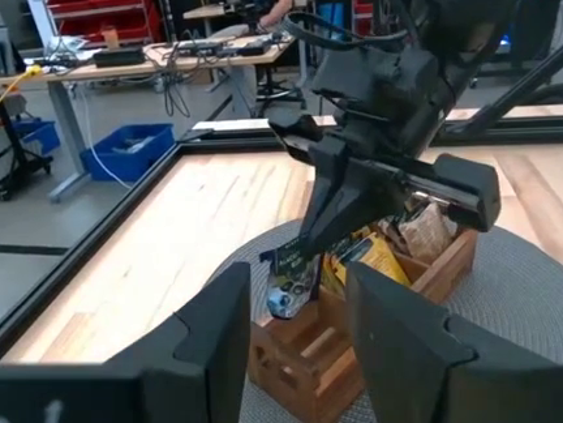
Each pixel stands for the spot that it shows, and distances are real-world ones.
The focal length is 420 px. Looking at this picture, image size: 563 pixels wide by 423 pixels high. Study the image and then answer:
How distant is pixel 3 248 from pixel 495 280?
2.485m

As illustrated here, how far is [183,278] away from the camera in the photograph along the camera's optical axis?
1.537ft

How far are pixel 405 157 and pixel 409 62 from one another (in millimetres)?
62

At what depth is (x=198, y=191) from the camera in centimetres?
65.3

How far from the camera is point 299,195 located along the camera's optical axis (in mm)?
609

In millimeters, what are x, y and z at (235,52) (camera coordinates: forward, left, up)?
(2013, 224, 761)

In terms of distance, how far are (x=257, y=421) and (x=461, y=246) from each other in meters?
0.234

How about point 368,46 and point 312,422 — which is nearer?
point 368,46

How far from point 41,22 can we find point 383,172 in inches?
210.47

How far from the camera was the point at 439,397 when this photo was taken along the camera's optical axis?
0.207 feet

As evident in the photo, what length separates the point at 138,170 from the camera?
8.856ft

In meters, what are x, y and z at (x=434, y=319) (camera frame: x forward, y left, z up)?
(0.074, -0.027, -0.019)

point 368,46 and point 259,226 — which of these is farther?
point 259,226

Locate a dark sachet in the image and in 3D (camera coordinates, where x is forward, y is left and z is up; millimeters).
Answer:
(289, 287), at (299, -6, -54)

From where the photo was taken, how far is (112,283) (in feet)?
1.554

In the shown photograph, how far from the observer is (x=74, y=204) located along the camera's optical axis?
2573 mm

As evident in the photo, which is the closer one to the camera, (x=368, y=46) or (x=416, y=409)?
(x=416, y=409)

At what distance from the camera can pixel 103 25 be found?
4345mm
